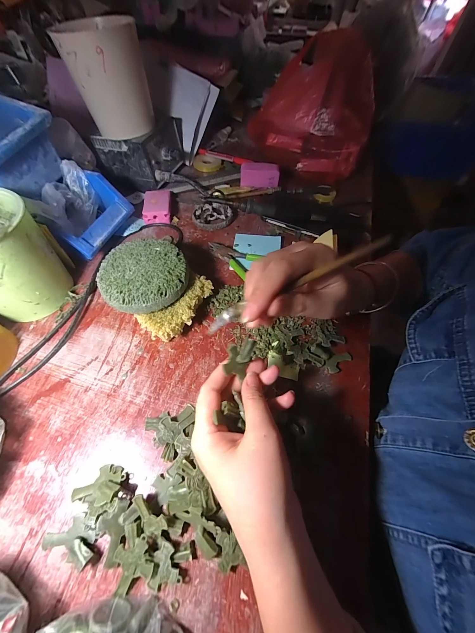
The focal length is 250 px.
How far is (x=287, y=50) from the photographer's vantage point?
0.677 metres

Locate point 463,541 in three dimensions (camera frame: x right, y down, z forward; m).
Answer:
(0.147, 0.146, 0.159)

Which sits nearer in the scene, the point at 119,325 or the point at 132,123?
the point at 119,325

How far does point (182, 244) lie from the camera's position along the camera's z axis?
1.316 feet

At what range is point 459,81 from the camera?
63.5cm

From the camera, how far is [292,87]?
1.530 feet

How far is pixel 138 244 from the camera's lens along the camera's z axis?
0.313 metres

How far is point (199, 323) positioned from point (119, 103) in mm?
363

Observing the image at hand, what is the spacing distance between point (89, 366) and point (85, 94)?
40.1 centimetres

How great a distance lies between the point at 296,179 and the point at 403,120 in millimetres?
376

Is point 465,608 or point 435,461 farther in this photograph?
point 435,461

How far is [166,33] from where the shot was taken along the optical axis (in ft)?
2.033

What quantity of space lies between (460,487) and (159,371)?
0.928 ft

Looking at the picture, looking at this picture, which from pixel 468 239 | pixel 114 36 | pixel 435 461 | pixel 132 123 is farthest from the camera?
pixel 132 123

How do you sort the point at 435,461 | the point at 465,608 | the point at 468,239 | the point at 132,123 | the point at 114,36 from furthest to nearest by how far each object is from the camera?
the point at 132,123, the point at 114,36, the point at 468,239, the point at 435,461, the point at 465,608

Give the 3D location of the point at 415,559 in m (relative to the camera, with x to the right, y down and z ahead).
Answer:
(0.131, 0.178, 0.180)

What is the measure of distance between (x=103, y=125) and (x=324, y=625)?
0.624m

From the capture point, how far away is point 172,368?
29.2 centimetres

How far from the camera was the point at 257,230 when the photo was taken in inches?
16.93

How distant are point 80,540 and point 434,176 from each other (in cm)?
107.7

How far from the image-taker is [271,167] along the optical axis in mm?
446

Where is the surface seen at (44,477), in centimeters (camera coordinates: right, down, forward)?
(-18.3, 15.2, 23.3)

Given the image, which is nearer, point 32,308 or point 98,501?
point 98,501
